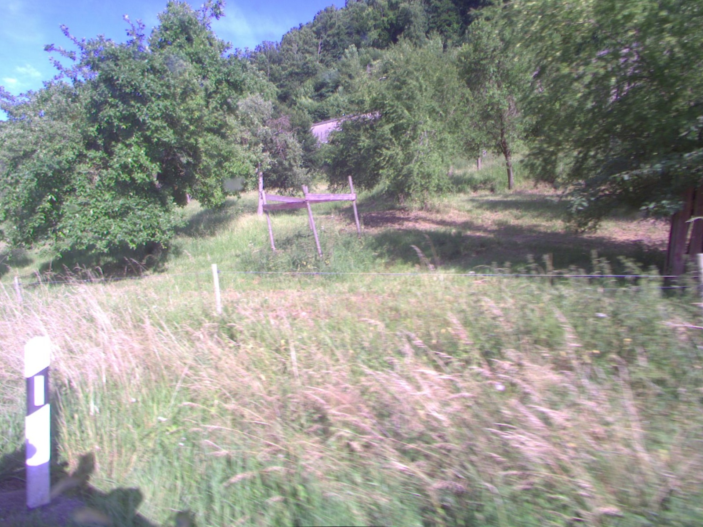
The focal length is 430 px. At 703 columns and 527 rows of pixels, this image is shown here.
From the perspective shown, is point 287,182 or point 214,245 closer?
point 214,245

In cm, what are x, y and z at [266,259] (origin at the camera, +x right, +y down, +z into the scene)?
(-207, -8, 1038)

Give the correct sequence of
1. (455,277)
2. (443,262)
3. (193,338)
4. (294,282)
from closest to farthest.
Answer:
1. (193,338)
2. (455,277)
3. (294,282)
4. (443,262)

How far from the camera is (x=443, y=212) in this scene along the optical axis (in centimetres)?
1671

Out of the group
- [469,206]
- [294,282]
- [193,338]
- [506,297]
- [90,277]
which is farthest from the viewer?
[469,206]

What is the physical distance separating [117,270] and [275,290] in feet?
26.8

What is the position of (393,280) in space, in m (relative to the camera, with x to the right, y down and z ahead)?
(0.81, 0.32, 8.33)

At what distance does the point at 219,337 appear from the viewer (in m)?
5.43

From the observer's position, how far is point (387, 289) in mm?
7748

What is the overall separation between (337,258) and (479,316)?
4483 millimetres

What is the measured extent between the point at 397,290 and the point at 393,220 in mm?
9343

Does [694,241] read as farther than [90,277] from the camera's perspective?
No

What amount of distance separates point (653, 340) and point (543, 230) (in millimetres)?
9948

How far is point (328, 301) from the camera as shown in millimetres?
7573

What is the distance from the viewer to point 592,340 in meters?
3.59

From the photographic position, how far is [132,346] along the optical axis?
4.88 m

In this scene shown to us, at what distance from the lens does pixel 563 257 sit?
971 cm

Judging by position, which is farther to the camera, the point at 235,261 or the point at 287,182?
the point at 287,182

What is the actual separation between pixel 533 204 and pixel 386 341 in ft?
44.9

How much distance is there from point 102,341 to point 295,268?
18.2 ft

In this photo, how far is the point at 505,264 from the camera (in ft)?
31.5

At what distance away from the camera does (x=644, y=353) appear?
11.5 ft

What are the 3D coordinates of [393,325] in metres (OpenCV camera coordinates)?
(0.53, 0.75, 5.40)
